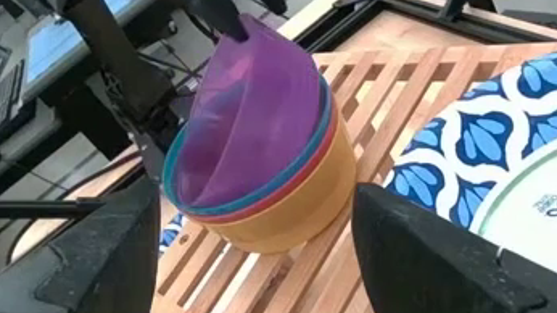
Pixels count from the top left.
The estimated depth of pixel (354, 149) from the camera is 36 centimetres.
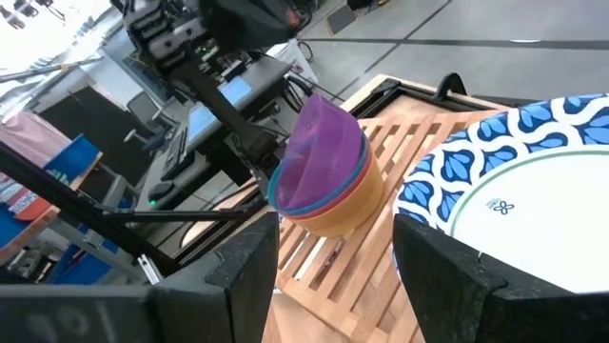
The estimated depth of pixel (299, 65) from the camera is 357 centimetres.
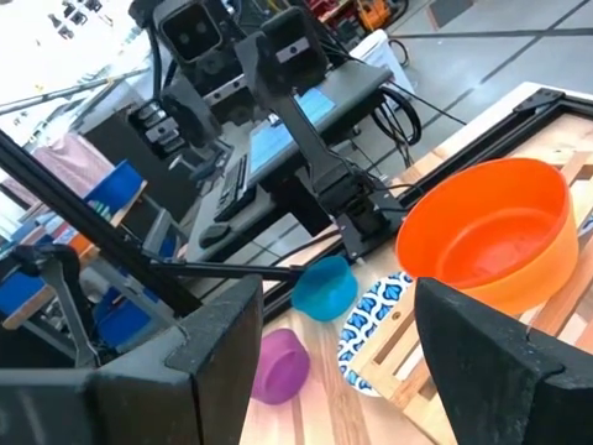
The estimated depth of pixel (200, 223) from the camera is 132 centimetres.
